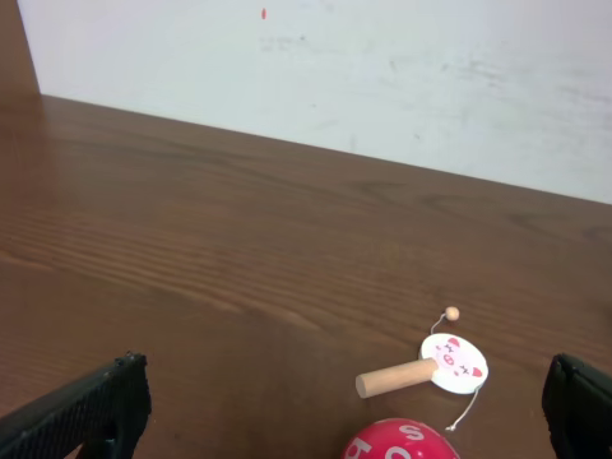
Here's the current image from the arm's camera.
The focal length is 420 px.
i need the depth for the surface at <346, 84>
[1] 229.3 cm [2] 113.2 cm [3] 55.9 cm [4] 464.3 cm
3
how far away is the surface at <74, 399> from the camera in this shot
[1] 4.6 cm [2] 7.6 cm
2
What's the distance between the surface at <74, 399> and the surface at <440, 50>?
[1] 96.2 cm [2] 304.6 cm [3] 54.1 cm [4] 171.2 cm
3
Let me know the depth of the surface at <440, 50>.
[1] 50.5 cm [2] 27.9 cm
1
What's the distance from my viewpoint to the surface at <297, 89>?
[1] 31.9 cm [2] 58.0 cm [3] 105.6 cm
2
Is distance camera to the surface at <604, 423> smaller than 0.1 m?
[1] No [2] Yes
2
